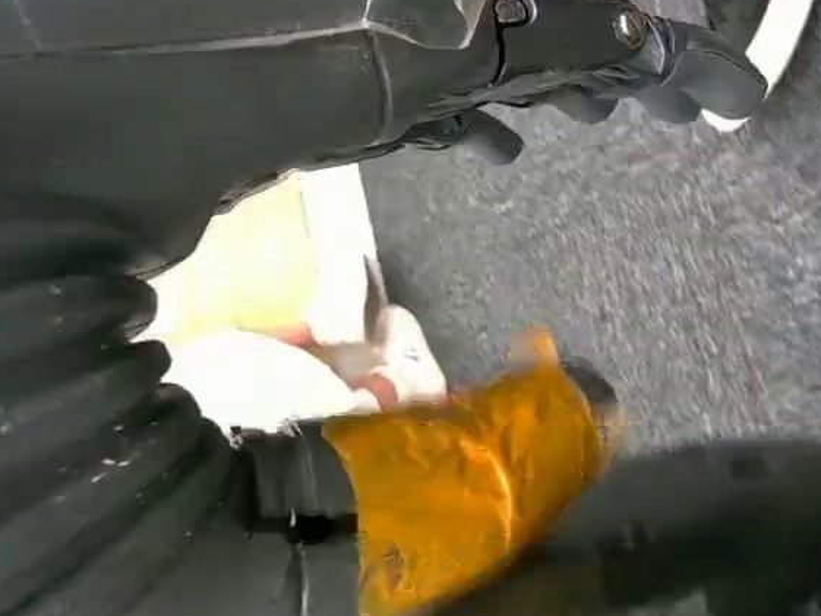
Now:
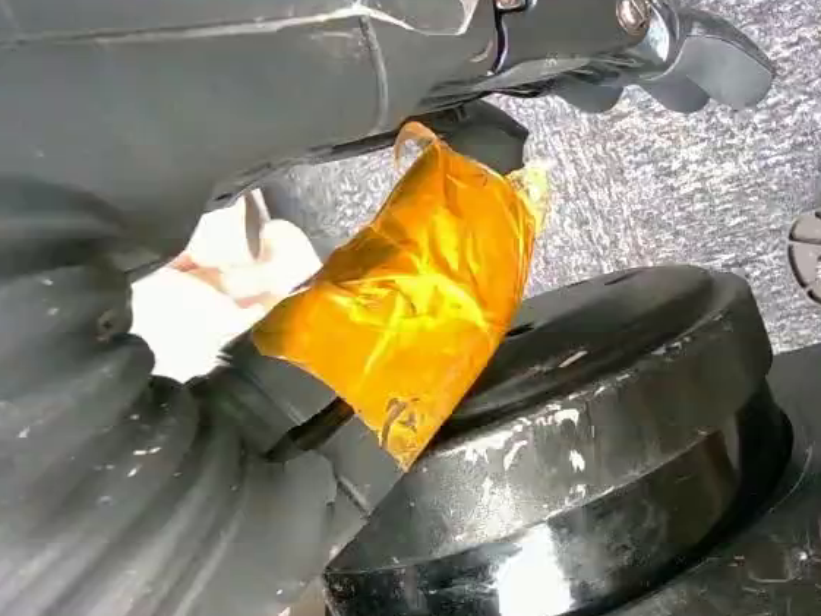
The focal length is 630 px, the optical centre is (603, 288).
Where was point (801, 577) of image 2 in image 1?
out of view
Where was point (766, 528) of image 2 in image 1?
out of view
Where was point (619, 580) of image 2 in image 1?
out of view
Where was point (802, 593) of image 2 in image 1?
out of view
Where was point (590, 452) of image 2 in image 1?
out of view
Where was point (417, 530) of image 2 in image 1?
out of view
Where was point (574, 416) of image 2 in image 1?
out of view
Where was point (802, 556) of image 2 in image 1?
out of view
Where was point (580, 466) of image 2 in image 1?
out of view
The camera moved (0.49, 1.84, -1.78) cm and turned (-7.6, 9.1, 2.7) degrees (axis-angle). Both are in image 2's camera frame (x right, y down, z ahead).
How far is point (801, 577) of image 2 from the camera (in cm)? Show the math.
In image 1: out of view, so can't triangulate
Depth ≈ 9.1 cm
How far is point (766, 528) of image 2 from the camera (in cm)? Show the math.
In image 1: out of view, so can't triangulate
Depth ≈ 9.3 cm
